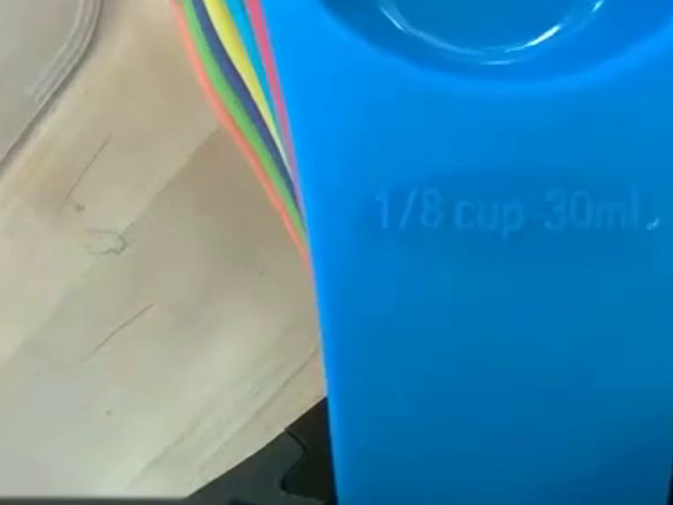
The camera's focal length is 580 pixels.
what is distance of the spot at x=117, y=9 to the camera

Maybe 15 centimeters.

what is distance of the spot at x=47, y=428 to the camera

Maybe 17 centimeters.

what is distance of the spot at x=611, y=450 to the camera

Maybe 5 centimeters.

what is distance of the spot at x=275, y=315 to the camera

Maybe 16 centimeters.

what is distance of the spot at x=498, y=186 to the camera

Maybe 5 centimeters.

